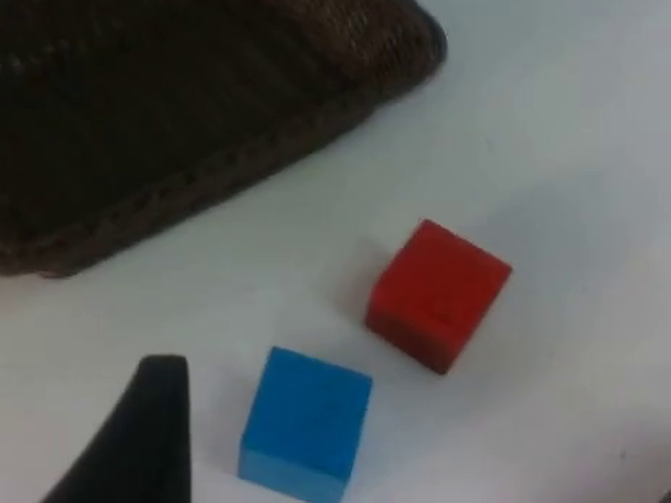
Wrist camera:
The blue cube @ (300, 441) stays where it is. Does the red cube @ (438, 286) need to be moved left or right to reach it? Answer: left
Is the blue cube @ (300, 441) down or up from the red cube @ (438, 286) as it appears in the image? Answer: down
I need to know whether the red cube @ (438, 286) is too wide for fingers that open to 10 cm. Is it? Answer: no
